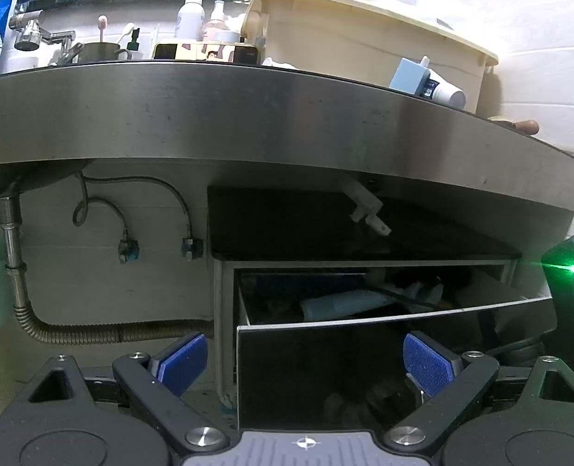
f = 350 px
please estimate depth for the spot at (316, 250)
39.5 centimetres.
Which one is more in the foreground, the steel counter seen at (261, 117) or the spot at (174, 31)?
The steel counter seen at (261, 117).
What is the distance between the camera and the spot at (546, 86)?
41.0 centimetres.
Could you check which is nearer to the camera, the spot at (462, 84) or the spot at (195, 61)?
The spot at (195, 61).
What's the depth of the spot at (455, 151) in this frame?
29.7 centimetres.
